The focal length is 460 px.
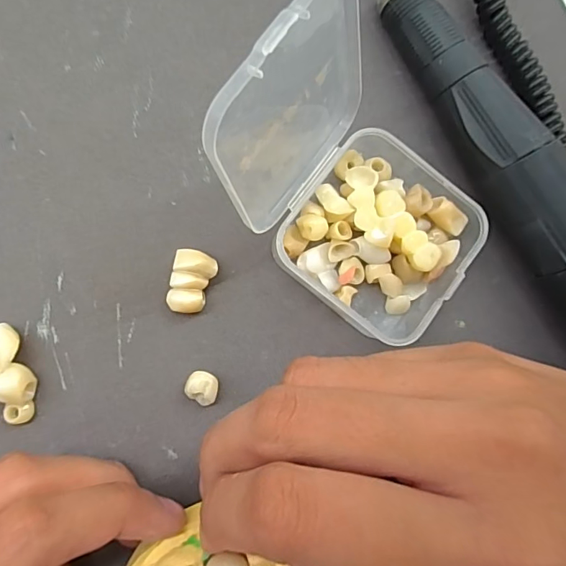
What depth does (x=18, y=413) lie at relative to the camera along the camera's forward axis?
0.135m

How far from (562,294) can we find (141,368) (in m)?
0.139

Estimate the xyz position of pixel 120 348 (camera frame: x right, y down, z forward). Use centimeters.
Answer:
(-5.3, 2.0, 14.4)

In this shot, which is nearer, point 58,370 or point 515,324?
point 58,370

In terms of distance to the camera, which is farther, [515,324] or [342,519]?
[515,324]

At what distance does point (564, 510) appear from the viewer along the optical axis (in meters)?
0.093

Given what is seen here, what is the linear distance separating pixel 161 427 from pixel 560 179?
14.7cm

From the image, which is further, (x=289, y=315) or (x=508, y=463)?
(x=289, y=315)

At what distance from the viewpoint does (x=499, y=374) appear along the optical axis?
0.375 feet

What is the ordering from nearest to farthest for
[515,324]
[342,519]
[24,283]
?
[342,519]
[24,283]
[515,324]

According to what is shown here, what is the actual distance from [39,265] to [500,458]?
132 mm

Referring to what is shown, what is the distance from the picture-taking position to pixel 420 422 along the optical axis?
0.102m

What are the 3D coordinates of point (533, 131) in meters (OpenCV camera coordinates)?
(0.077, -0.049, 0.151)

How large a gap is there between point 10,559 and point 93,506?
0.020m

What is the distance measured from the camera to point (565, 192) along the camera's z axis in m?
0.149

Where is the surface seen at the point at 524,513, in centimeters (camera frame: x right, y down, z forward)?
(4.3, 4.1, 9.2)

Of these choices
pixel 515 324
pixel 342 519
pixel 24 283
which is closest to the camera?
pixel 342 519

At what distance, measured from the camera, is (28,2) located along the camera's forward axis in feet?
0.463

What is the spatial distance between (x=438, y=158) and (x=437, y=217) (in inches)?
1.11

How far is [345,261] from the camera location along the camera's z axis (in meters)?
0.159

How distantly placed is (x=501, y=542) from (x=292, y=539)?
36mm

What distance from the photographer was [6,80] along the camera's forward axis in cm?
13.7

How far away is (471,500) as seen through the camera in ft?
0.312
